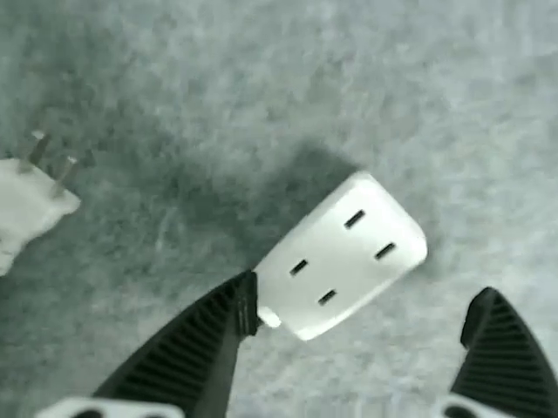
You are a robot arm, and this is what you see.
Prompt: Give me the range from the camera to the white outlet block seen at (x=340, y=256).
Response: About 11.6cm.

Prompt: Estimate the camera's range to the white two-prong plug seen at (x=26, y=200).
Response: Around 12.9cm.

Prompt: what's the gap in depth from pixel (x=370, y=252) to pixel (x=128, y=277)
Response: 2.2cm.

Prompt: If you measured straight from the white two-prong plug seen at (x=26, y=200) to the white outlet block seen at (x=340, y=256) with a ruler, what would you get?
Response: Just about 10.4cm.

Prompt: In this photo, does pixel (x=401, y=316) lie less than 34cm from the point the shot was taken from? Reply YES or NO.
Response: YES

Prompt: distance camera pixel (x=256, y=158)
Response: It's 12.6cm away.

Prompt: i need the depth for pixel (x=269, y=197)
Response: 12.9cm.

